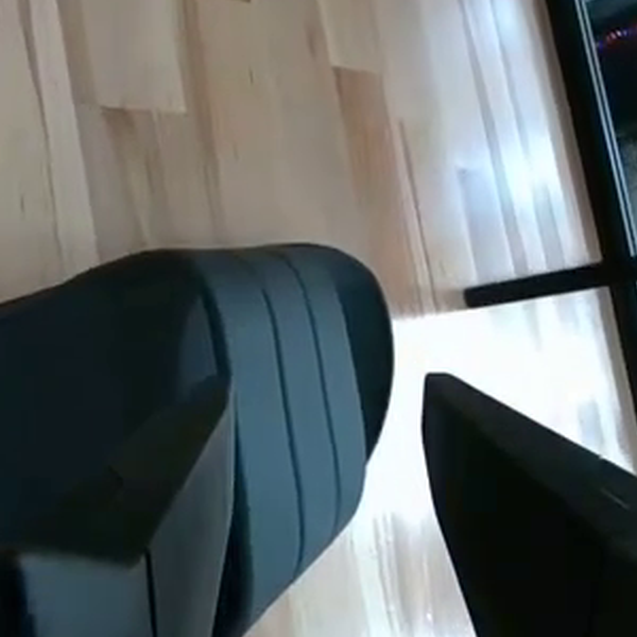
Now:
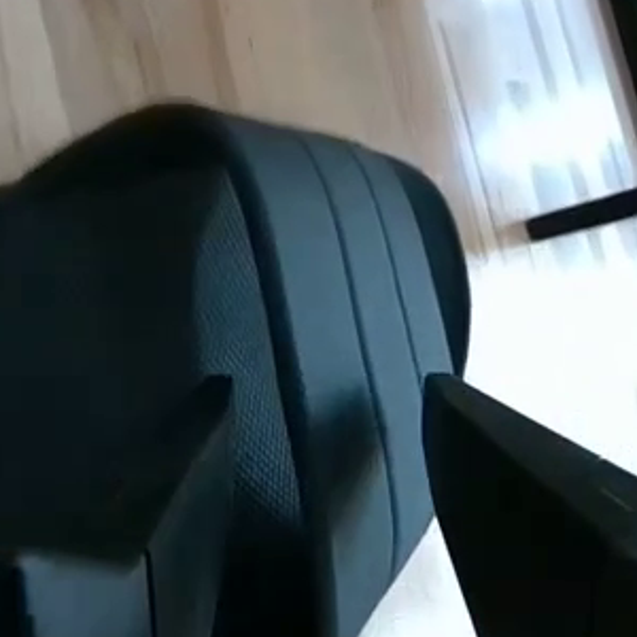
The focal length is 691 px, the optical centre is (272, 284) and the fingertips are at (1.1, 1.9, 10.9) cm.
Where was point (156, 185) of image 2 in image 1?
[154, 288]
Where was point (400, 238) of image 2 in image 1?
[325, 330]
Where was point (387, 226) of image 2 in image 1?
[315, 320]
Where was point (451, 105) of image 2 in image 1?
[403, 189]
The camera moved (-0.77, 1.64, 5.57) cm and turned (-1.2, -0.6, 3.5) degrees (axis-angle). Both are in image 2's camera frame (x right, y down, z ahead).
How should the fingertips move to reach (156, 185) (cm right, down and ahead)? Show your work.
In image 1: (154, 288)
Lens distortion: small
With the camera's turn undone = (154, 288) rotated by (1.2, 0.6, -3.5) degrees = (161, 281)
Shift in y = 281 - 185 = 96 px
Pixels from centre = 281 - 284 = -3 px
Depth = (focal length · move down - pixels from centre · move ahead) / shift = (691 · 1.64 - (-3) · 5.57) / 96 = (1133.24 - (-16.71)) / 96 = 1149.95 / 96 = 12.0 cm
Right of the camera = (x - centre x) · depth / focal length = (156 - 272) · 12.0 / 691 = -2.0 cm
Down from the camera = (y - centre y) · depth / focal length = (185 - 284) · 12.0 / 691 = -1.7 cm
From the fingertips = (right, down, depth) - fingertips = (-2.0, -1.7, 12.0) - (1.1, 1.9, 10.9) = (-3.1, -3.6, 1.1) cm
Would the fingertips close on that exact spot? no
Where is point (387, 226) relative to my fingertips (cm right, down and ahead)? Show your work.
In image 1: (315, 320)
Lens distortion: small
With the camera's turn undone = (315, 320) rotated by (1.2, 0.6, -3.5) degrees = (324, 303)
Shift in y = 303 - 226 = 77 px
Pixels from centre = 303 - 284 = 19 px
Depth = (focal length · move down - pixels from centre · move ahead) / shift = (691 · 1.64 - 19 · 5.57) / 77 = (1133.24 - 105.83) / 77 = 1027.41 / 77 = 13.3 cm
Right of the camera = (x - centre x) · depth / focal length = (387 - 272) · 13.3 / 691 = 2.2 cm
Down from the camera = (y - centre y) · depth / focal length = (226 - 284) · 13.3 / 691 = -1.1 cm
From the fingertips = (right, down, depth) - fingertips = (2.2, -1.1, 13.3) - (1.1, 1.9, 10.9) = (1.1, -3.0, 2.4) cm
Would the fingertips close on that exact spot? no
